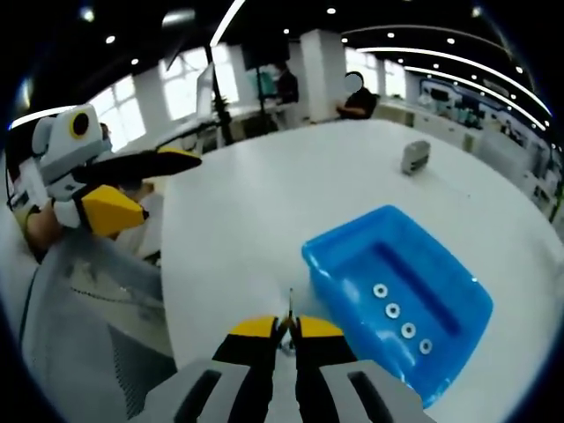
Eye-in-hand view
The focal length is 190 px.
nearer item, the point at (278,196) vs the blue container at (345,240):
The blue container at (345,240)
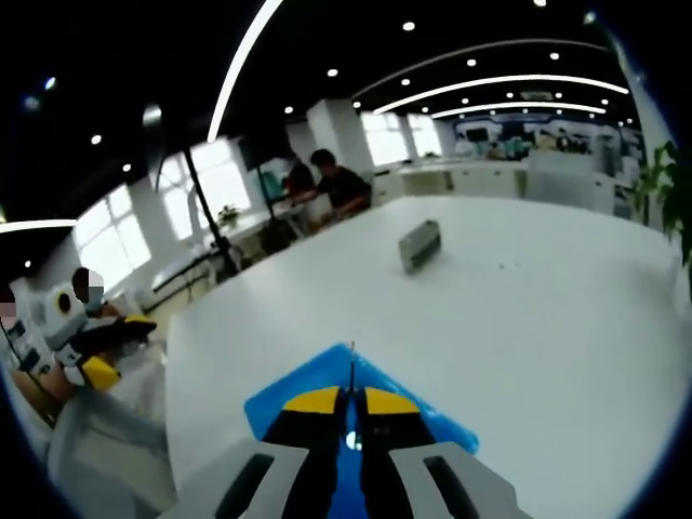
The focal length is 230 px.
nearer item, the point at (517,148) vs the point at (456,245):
The point at (456,245)
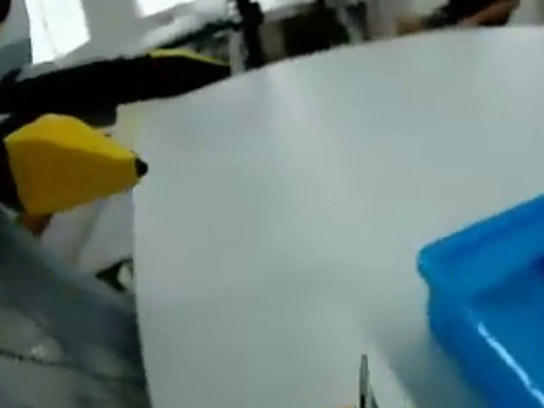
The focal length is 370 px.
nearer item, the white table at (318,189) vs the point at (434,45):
The white table at (318,189)
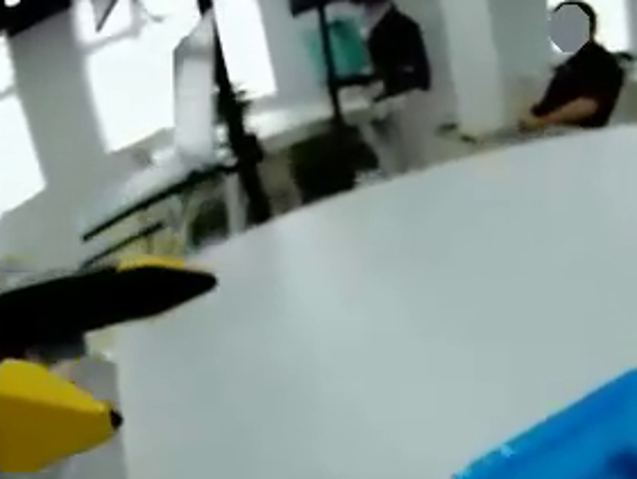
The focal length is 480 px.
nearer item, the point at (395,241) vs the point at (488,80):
The point at (395,241)
